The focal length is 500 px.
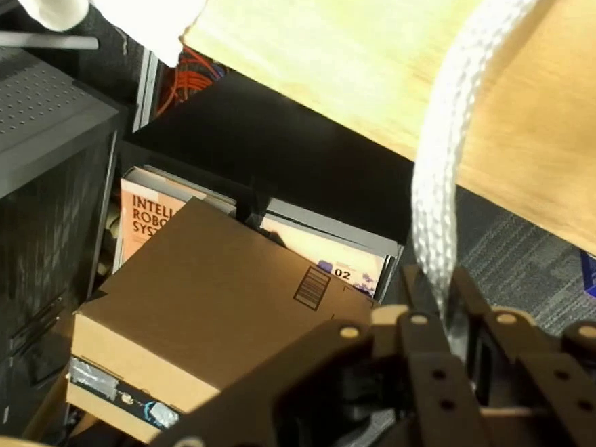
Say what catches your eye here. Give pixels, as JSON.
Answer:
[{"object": "white rope", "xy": [445, 133]}]

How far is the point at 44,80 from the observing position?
1180 mm

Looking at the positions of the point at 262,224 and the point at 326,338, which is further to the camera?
the point at 262,224

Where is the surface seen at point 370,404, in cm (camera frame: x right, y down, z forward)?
(1.8, 4.4, 11.9)

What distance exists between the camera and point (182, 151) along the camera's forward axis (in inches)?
33.31

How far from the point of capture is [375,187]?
33.89 inches

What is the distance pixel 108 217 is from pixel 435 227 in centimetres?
140.2

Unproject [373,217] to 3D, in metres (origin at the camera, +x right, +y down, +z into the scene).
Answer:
(0.121, -0.009, 0.787)

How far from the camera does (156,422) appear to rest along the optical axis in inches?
25.56

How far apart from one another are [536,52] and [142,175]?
0.700 m

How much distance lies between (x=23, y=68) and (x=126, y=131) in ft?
0.800

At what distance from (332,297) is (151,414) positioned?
0.283m

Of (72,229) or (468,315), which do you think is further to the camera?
(72,229)

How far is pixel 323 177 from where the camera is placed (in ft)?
2.800

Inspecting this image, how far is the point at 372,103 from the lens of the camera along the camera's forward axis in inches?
9.90

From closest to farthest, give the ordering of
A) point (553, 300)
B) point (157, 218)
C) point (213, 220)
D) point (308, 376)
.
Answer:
point (308, 376) → point (213, 220) → point (157, 218) → point (553, 300)

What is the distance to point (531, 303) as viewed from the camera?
4.319 ft

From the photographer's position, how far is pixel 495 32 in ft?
0.473
